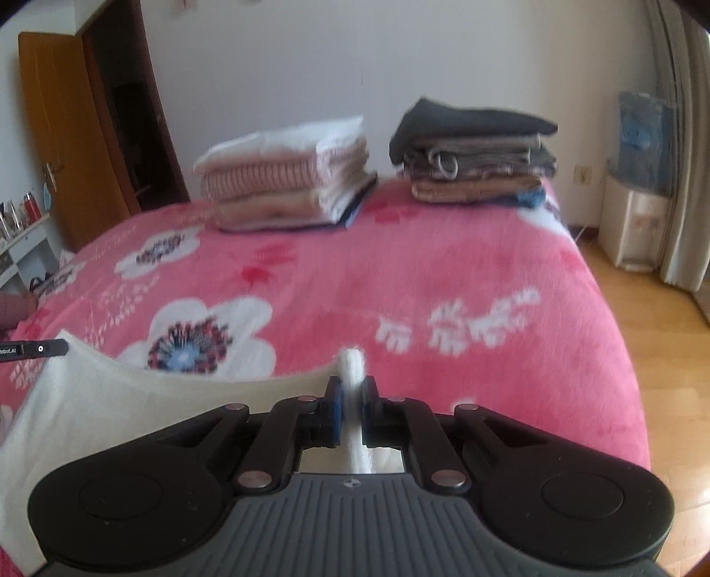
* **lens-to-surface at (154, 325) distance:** 16.0 inches
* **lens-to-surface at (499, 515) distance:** 1.8 inches
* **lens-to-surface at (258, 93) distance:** 52.7 inches
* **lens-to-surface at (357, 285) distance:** 15.6 inches
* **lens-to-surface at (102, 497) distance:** 1.6 inches
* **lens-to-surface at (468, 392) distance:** 9.5 inches
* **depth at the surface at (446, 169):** 18.6 inches
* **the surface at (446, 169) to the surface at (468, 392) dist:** 14.4 inches
